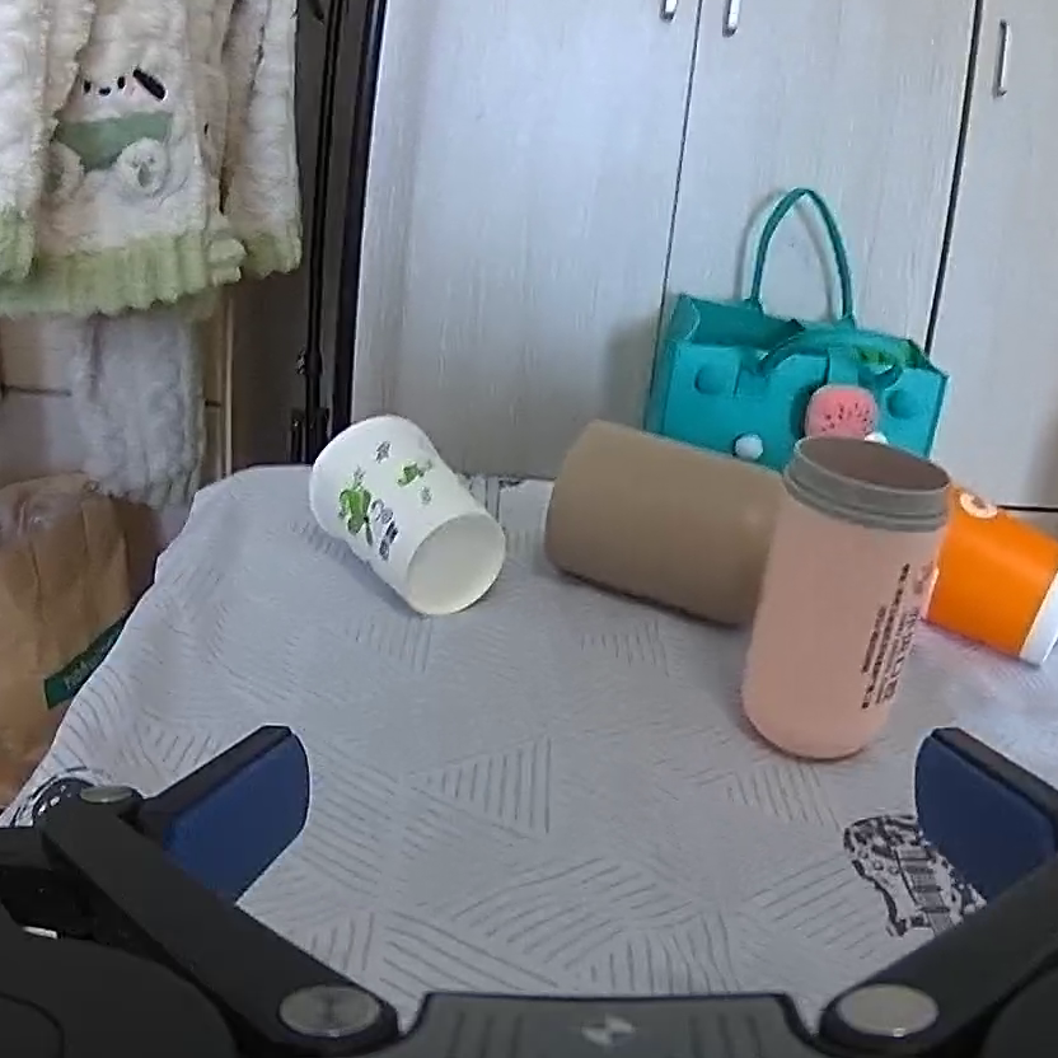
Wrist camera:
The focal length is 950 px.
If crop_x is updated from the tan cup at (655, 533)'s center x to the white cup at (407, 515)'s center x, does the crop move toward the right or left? Left.
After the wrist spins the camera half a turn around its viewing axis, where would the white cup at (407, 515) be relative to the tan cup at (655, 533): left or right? Right.
